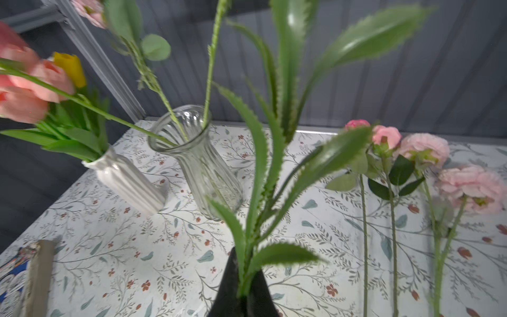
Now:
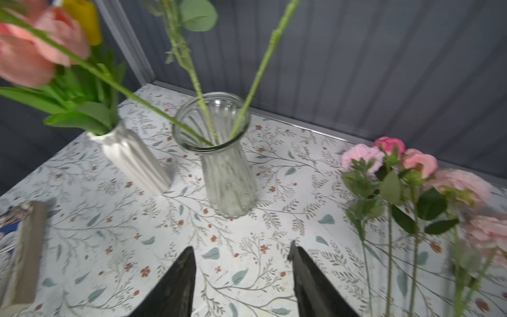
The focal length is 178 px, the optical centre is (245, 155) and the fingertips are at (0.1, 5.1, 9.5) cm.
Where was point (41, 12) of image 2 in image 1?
[34, 65]
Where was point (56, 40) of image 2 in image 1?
[46, 82]
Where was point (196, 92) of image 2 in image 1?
[167, 109]
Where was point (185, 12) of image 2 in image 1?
[145, 47]
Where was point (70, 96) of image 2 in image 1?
[61, 126]
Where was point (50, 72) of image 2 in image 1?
[45, 109]
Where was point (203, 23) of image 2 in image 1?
[162, 53]
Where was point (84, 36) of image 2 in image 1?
[68, 77]
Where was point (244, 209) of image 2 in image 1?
[232, 209]
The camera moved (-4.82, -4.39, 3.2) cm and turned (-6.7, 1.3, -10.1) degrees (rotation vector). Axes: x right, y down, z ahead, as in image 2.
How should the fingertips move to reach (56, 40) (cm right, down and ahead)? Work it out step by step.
Same point in image 1: (46, 82)
Lens distortion: small
Without the rotation = (46, 82) rotated by (6.7, -1.3, 10.1) degrees = (41, 15)
Disparity in y = 15 − 40 = -25 px
Pixels from centre = 15 − 155 = -140 px
Depth = (focal length × move down − pixels from centre × move ahead) / disparity = (178 × (-4.39) − (-140) × 3.2) / (-25) = (-781.42 − (-448)) / (-25) = -333.42 / (-25) = 13.3 cm
Right of the camera ≈ -14.3 cm
Down from the camera ≈ -8.1 cm
From the fingertips = (right, down, depth) − fingertips = (-14.3, -8.1, 13.3) − (0.1, 5.1, 9.5) = (-14.4, -13.2, 3.8) cm
Would closing now pinch that exact spot? no
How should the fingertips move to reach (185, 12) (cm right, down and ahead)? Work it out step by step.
Same point in image 1: (145, 47)
Lens distortion: small
Without the rotation = (145, 47) rotated by (6.7, -1.3, 10.1) degrees = (155, -4)
Disparity in x = 155 − 185 = -30 px
Pixels from centre = 155 − 245 = -90 px
Depth = (focal length × move right − pixels from centre × move ahead) / disparity = (178 × (-4.82) − (-90) × 3.2) / (-30) = (-857.96 − (-288)) / (-30) = -569.96 / (-30) = 19.0 cm
Right of the camera ≈ -6.5 cm
Down from the camera ≈ -14.3 cm
From the fingertips = (right, down, depth) − fingertips = (-6.5, -14.3, 19.0) − (0.1, 5.1, 9.5) = (-6.6, -19.4, 9.5) cm
Would closing now pinch that exact spot? no
